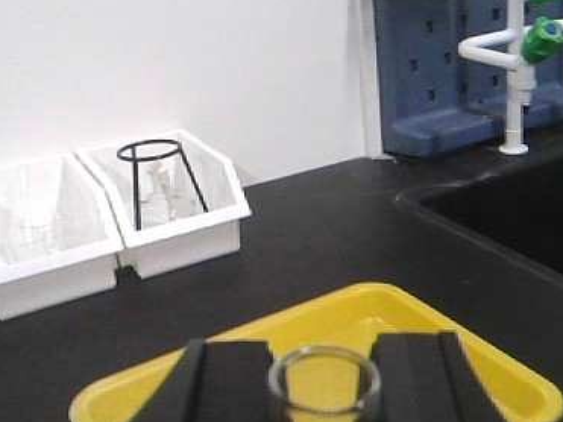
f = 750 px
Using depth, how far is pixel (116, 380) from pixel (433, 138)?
Looks like 67.6 centimeters.

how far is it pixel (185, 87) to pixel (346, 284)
Just about 41.0 centimeters.

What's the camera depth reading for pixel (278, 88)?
Roughly 114.0 centimeters from the viewpoint.

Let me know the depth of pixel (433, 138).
Estimated at 114.9 centimeters.

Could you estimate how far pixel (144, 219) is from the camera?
94.4 centimeters.

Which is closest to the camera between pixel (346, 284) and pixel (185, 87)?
Pixel (346, 284) is closest.

